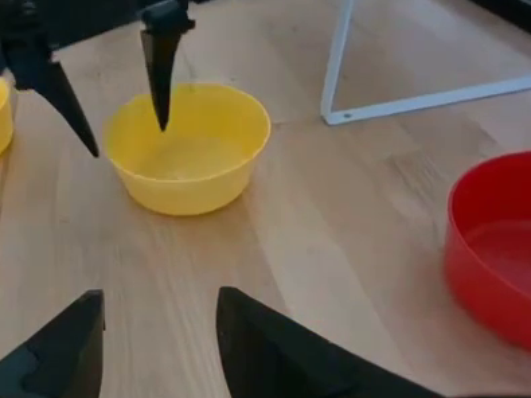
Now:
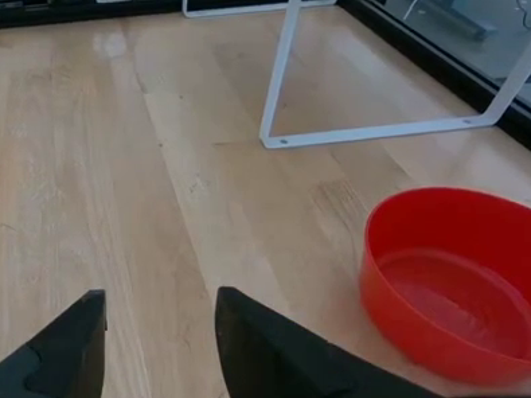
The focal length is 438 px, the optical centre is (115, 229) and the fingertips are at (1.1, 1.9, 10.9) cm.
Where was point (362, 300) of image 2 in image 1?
[447, 279]
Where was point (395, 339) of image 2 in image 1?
[487, 319]
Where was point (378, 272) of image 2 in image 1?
[467, 248]
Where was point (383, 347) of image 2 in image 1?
[472, 329]
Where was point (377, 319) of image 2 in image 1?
[464, 298]
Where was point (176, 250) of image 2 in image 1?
[239, 239]
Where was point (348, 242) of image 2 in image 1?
[428, 219]
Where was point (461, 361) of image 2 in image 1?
out of view
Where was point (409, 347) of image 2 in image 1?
[503, 328]
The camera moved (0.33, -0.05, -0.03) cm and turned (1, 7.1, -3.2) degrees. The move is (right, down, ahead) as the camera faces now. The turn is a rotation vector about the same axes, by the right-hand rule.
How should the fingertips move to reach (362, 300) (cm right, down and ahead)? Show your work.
Match in image 1: (447, 279)
Lens distortion: small
Without the rotation = (447, 279) rotated by (-1, -7.1, 3.2) degrees = (366, 298)
Parallax in x = 366 - 362 = 4 px, too small to triangulate
Depth ≈ 26.4 cm
Right of the camera ≈ 15.1 cm
Down from the camera ≈ 4.3 cm
Offset = (right, down, depth) - fingertips = (15.1, 4.3, 26.4) - (1.1, 1.9, 10.9) = (14.0, 2.4, 15.5) cm
Is that point where the fingertips would close? no
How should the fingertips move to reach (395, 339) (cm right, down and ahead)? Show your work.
Match in image 1: (487, 319)
Lens distortion: small
Without the rotation = (487, 319) rotated by (-1, -7.1, 3.2) degrees = (398, 336)
Parallax in x = 398 - 395 = 3 px, too small to triangulate
Depth ≈ 23.9 cm
Right of the camera ≈ 15.5 cm
Down from the camera ≈ 6.1 cm
Offset = (right, down, depth) - fingertips = (15.5, 6.1, 23.9) - (1.1, 1.9, 10.9) = (14.4, 4.2, 13.0) cm
Is that point where the fingertips would close? no
